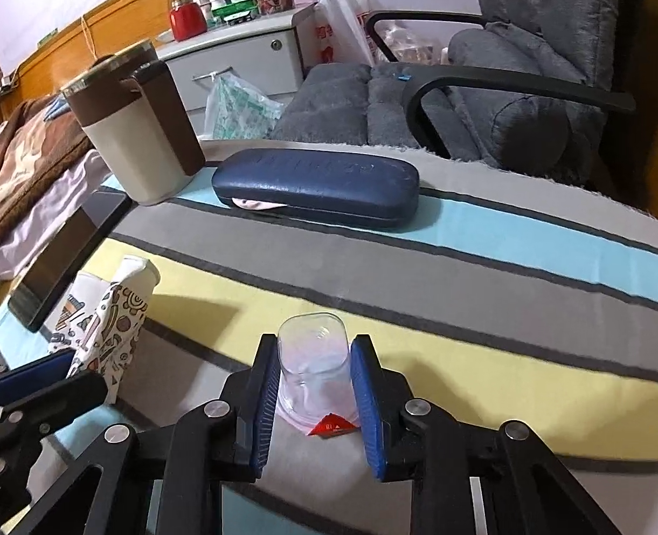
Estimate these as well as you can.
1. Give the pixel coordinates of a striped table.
x=507, y=283
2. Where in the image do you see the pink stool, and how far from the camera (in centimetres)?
Not in view
